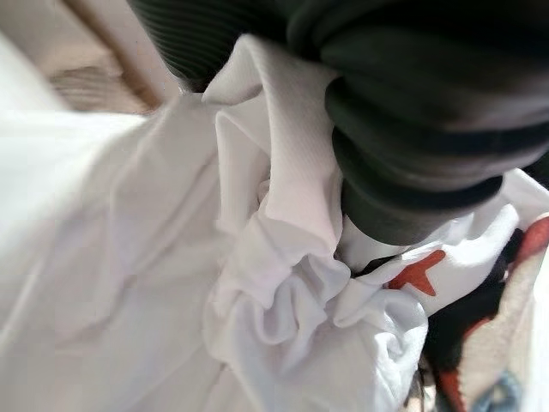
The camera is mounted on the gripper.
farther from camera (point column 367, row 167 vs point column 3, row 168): point column 3, row 168
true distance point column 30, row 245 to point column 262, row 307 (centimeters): 9.9
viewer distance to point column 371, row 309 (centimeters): 10.2
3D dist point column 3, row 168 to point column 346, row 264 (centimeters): 14.5
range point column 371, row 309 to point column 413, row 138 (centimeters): 6.6
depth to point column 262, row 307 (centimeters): 8.1
